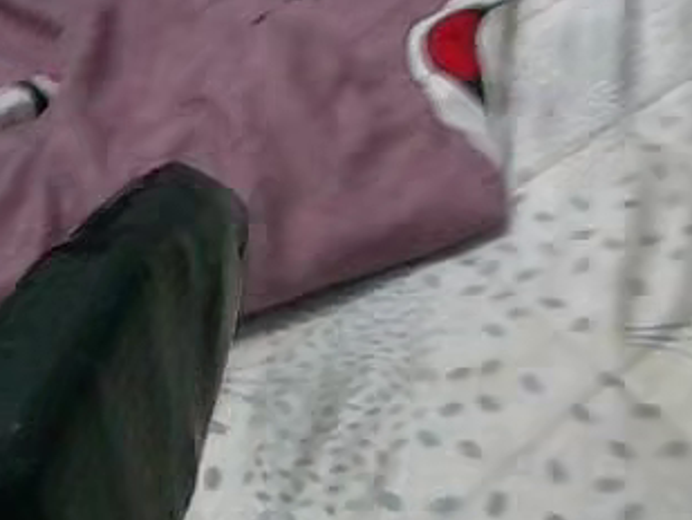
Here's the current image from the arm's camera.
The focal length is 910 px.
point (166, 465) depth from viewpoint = 8.5 cm
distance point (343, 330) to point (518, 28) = 20.5 cm
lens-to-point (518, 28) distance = 45.7 cm
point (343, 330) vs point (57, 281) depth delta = 26.7 cm
